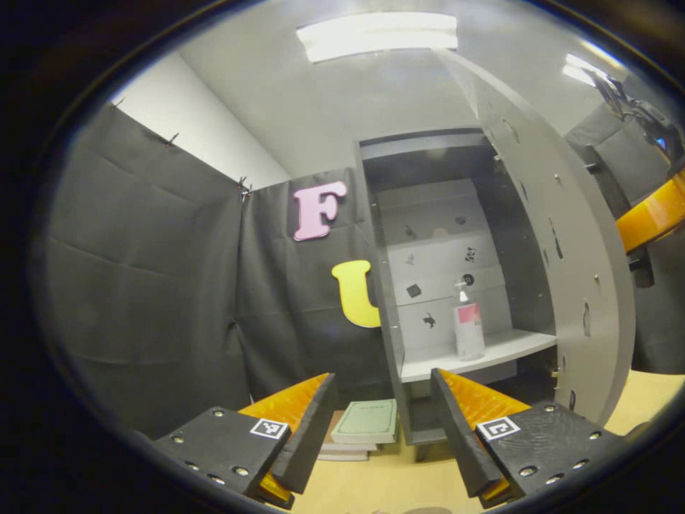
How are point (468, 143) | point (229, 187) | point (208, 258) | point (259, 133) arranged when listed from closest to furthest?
point (468, 143) → point (208, 258) → point (229, 187) → point (259, 133)

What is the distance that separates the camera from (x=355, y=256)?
102.2 centimetres

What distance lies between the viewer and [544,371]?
1.054 feet

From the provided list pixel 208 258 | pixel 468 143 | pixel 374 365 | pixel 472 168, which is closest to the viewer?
pixel 468 143

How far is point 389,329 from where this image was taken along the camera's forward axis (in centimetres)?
41.1

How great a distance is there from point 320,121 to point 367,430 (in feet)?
8.836

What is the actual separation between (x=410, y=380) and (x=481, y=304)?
15.88 inches

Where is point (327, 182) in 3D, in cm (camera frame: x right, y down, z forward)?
(-10.0, -48.1, 124.4)

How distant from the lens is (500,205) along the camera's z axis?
1.743 ft

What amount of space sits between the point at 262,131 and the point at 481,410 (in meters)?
2.771

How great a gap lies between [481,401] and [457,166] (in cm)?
76.8

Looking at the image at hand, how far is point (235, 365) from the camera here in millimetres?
900

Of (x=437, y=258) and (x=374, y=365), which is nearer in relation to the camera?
(x=437, y=258)

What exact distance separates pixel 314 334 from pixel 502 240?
0.844 meters

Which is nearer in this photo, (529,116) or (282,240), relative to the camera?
(529,116)

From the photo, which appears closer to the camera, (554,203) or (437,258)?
(554,203)

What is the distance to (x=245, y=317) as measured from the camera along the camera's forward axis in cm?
102.7

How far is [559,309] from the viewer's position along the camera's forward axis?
11.46 inches

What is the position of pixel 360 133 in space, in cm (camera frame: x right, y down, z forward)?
(14.2, -157.4, 222.7)

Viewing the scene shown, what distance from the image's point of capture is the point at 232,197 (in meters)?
1.283

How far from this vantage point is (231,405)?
73.3cm

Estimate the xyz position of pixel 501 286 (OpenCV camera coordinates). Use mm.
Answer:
(513, 111, 604)

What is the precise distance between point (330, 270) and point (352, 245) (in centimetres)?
16.5
